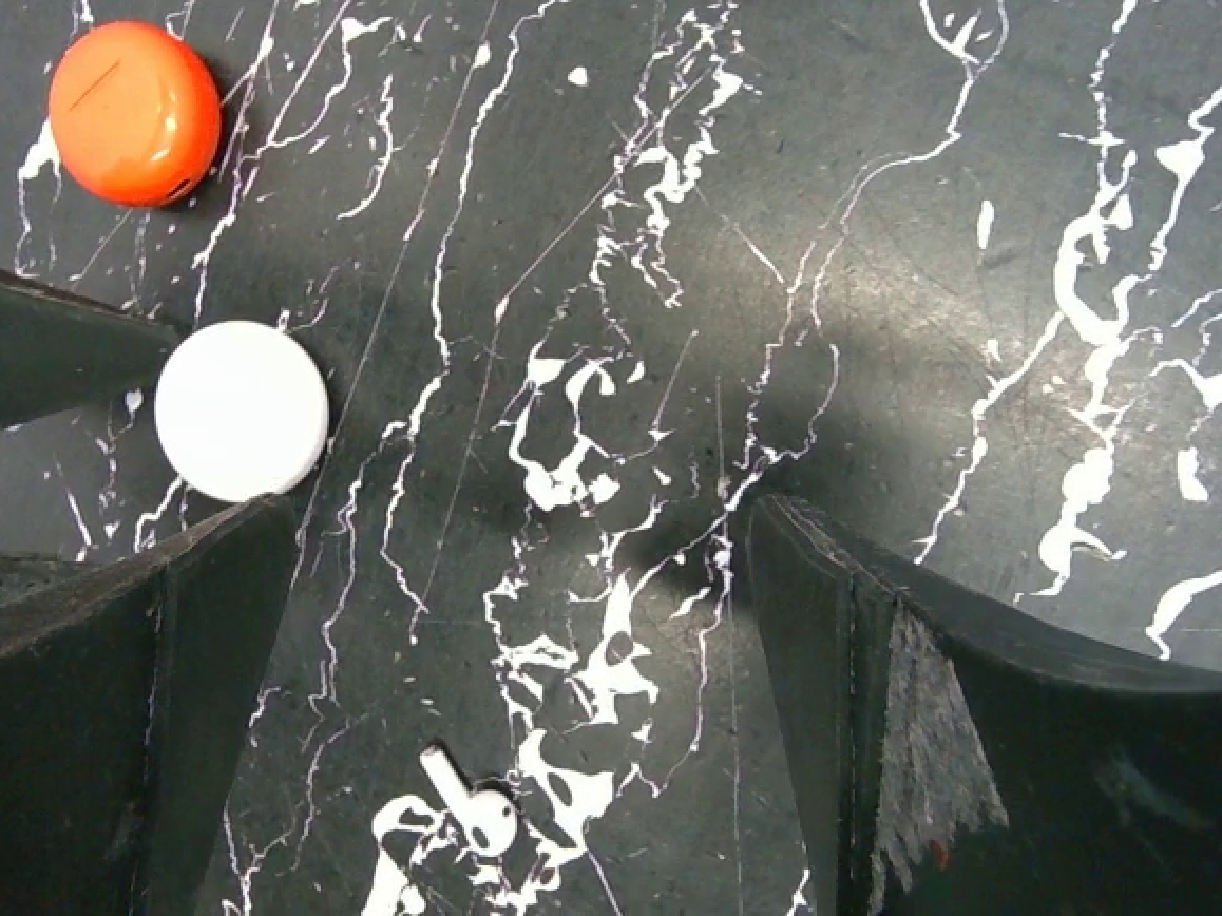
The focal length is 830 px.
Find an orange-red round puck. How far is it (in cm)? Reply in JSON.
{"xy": [134, 102], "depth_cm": 21.9}
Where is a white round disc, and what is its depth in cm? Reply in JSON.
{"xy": [241, 399], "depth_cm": 22.2}
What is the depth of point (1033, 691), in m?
0.06
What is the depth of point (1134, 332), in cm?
17.7
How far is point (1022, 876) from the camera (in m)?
0.07
